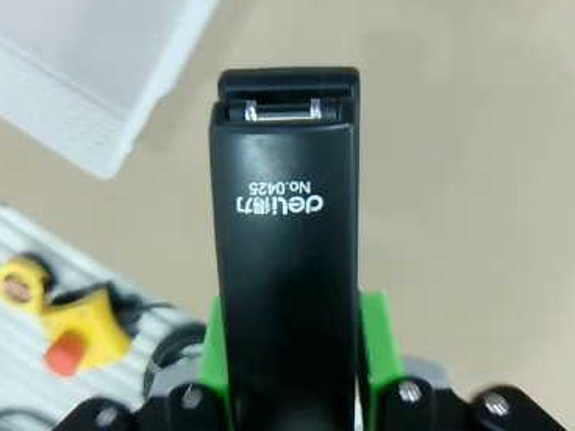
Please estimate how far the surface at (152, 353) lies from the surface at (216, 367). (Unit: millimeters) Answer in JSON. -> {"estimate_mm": 517}
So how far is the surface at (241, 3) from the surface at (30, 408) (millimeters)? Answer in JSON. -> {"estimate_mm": 618}
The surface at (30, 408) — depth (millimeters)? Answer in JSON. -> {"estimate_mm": 692}
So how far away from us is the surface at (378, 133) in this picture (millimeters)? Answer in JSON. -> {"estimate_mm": 380}
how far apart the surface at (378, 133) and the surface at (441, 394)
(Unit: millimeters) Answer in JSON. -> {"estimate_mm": 279}
